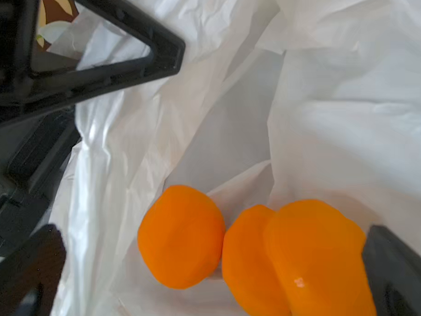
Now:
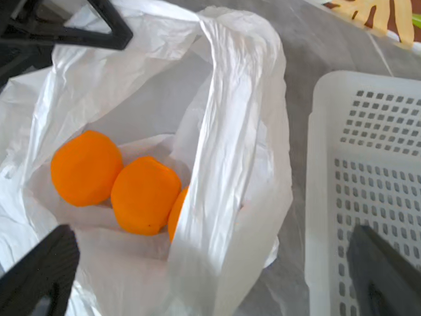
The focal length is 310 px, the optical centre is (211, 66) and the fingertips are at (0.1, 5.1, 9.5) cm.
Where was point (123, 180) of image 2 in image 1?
[231, 242]
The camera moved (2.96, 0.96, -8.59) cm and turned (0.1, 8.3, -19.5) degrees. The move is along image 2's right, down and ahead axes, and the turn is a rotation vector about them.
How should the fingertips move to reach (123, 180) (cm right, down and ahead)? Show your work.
Match in image 1: (231, 242)
Lens distortion: small
Corrected for the turn = (231, 242) rotated by (-0.1, -8.3, 19.5) degrees = (126, 234)
Shift in y = 234 - 180 = 54 px
Pixels from centre = 234 - 66 = 168 px
Depth = (focal length * move down - pixels from centre * move ahead) / shift = (310 * 0.96 - 168 * (-8.59)) / 54 = (297.6 - (-1443.12)) / 54 = 1740.72 / 54 = 32.2 cm
Right of the camera ~ -9.2 cm
Down from the camera ~ 11.1 cm
From the fingertips = (right, down, depth) - fingertips = (-9.2, 11.1, 32.2) - (0.1, 5.1, 9.5) = (-9.3, 6.0, 22.7) cm
Between the fingers? no
